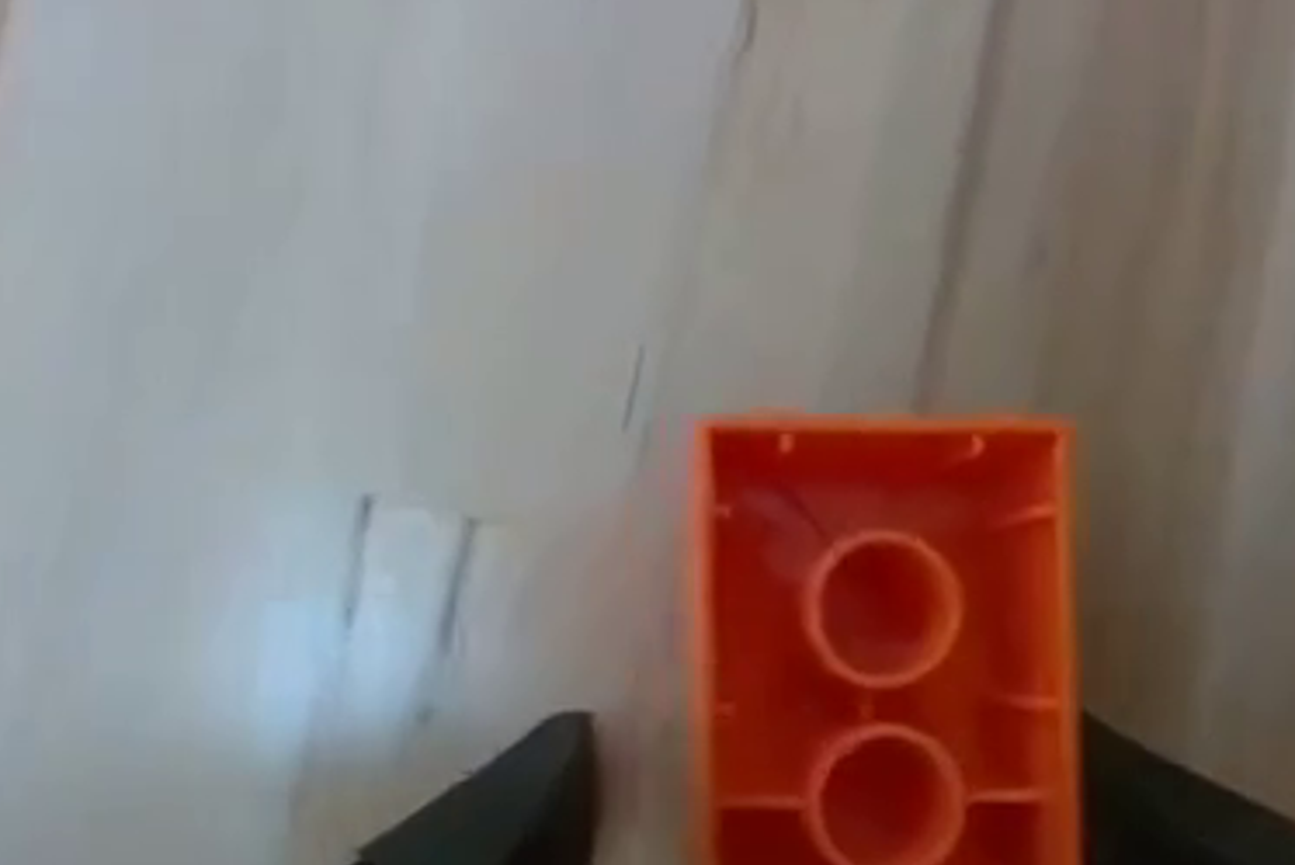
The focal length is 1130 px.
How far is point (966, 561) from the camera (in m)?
0.092
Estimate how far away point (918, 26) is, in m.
0.119
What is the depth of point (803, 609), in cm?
8.9
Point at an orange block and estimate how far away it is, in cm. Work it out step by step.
Location: (883, 567)
Opposite edges: (699, 807), (1077, 800)
Apparent size = √((1077 − 699)² + (807 − 800)²) = 378 px
Actual size ≈ 3.0 cm
Depth = focal length × actual size / apparent size = 1130 × 3.0 / 378 = 9.0 cm
